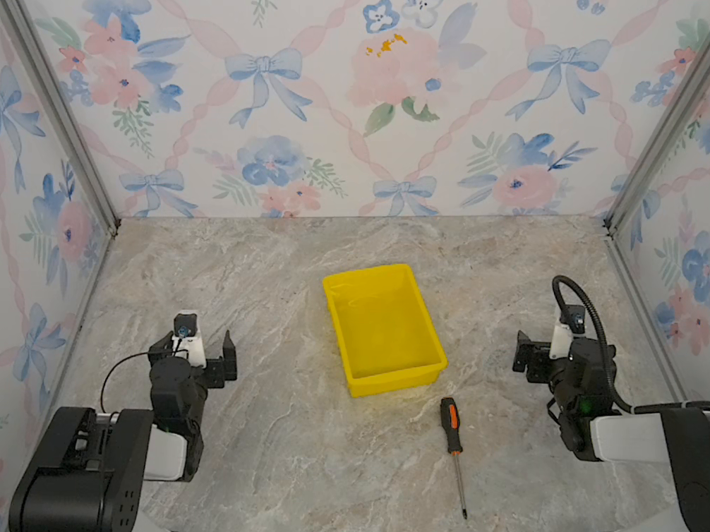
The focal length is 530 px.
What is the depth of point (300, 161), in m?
1.144
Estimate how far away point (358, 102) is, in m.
1.034
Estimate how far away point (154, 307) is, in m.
1.075
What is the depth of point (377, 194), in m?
1.210
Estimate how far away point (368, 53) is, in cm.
95.9
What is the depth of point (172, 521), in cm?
82.3
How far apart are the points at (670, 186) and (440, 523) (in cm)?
80.7
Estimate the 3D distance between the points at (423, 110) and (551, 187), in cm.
36.8
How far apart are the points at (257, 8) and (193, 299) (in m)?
0.561
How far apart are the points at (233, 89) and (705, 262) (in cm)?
93.8
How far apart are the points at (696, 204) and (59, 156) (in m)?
1.253
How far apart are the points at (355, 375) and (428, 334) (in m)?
0.164
